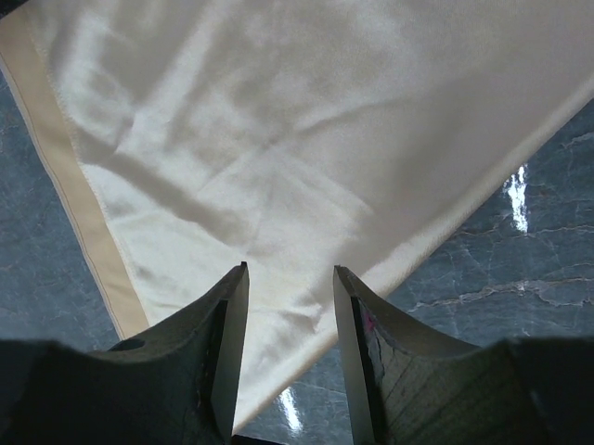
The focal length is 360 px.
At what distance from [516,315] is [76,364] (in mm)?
206

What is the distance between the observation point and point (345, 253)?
21.0 cm

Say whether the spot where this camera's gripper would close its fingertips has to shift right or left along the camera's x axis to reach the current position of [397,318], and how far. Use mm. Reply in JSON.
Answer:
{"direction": "right", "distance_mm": 27}

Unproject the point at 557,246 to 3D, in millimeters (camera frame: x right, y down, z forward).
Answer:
(122, 11, 167)

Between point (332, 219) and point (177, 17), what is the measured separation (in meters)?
0.137

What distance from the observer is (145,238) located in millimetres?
270

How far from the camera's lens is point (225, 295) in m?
0.108

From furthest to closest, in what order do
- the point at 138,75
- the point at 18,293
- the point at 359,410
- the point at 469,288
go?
the point at 18,293, the point at 138,75, the point at 469,288, the point at 359,410

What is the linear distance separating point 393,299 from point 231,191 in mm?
117

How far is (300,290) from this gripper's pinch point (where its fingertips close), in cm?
8.8

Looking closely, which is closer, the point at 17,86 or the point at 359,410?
the point at 359,410

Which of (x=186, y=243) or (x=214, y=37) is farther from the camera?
(x=186, y=243)

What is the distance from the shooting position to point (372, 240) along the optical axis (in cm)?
20.1

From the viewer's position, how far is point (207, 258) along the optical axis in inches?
9.96

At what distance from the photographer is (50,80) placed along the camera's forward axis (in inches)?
9.57

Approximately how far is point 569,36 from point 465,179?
0.213ft

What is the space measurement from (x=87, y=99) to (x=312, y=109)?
157mm

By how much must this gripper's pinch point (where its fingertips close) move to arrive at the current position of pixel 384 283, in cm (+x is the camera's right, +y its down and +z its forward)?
(5.3, 1.4, 6.0)

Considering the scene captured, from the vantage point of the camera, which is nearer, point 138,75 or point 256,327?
point 138,75

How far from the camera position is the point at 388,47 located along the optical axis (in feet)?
0.521

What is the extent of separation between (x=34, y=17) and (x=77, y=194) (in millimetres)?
120

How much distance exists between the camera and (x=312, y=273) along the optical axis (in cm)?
22.5

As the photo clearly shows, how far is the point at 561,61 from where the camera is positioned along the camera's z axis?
0.139 meters

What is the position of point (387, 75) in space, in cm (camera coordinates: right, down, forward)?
(4.2, -6.7, 16.3)

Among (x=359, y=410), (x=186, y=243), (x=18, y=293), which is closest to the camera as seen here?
(x=359, y=410)

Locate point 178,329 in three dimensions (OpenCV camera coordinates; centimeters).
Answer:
(-2.7, 2.4, 8.3)

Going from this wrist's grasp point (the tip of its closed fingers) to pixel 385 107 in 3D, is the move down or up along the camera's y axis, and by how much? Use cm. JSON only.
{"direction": "up", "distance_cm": 7.5}
